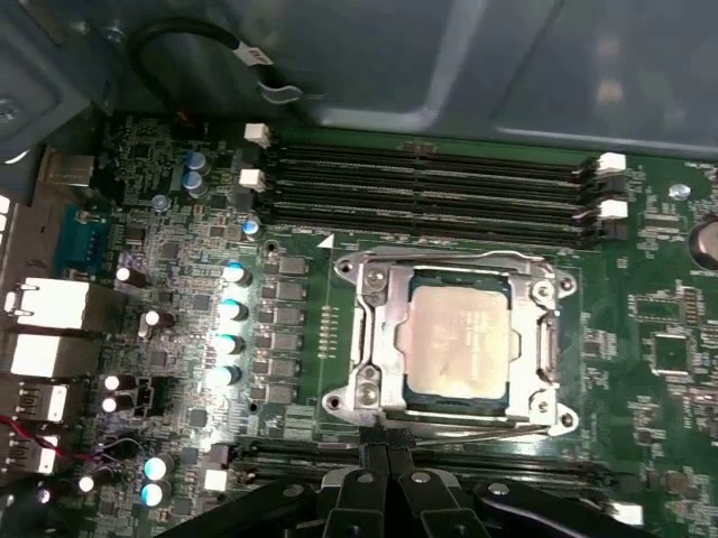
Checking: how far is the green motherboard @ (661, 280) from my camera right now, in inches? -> Close to 7.5 inches.
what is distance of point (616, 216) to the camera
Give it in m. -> That's 0.177 meters.
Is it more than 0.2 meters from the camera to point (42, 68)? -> no
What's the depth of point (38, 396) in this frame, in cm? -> Estimated at 16.1 centimeters.
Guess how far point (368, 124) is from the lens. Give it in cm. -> The camera is 20.0 centimeters from point (368, 124).
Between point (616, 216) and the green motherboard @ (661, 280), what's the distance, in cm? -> roughly 4.0 centimeters
